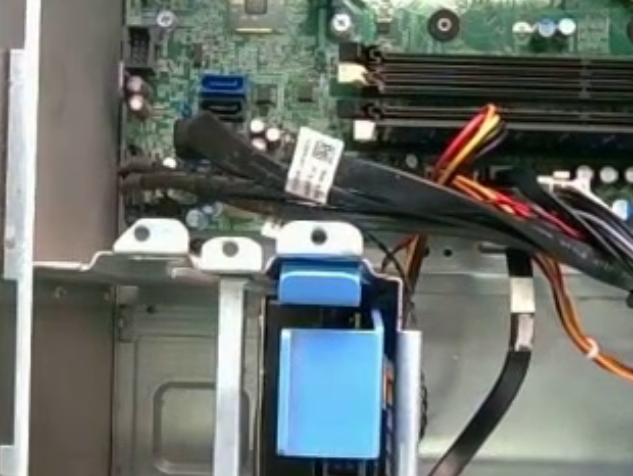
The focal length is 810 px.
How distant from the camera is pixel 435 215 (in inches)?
9.30

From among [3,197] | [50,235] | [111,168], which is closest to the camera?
[3,197]

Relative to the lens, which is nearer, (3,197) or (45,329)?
(3,197)

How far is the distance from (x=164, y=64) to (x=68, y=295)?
0.104 meters

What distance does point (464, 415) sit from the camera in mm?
317

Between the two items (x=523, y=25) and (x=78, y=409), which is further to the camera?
(x=523, y=25)

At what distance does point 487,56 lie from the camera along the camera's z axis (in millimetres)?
307

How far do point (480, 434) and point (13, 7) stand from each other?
7.54 inches

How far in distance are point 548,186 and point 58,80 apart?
16.5cm

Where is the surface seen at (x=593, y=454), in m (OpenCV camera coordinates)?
(0.110, 0.086, 0.315)

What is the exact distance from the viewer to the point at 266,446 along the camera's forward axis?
0.547 feet

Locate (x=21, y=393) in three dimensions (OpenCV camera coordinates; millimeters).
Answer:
(-57, 30, 154)

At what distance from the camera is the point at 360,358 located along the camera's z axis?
164 mm

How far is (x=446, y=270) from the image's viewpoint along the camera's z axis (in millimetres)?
318

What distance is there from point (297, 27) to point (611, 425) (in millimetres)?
197

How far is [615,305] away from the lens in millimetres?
317

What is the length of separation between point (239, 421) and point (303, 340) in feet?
0.072

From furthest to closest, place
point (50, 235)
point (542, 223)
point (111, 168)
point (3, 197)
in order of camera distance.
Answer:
point (111, 168) > point (542, 223) > point (50, 235) > point (3, 197)

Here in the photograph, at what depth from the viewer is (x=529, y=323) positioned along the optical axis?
258 millimetres

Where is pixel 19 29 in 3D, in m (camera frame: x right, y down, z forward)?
(-0.057, -0.040, 0.159)

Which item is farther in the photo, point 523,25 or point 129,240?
point 523,25

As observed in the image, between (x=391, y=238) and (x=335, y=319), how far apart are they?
9.9cm

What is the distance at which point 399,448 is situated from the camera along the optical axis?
0.563 feet
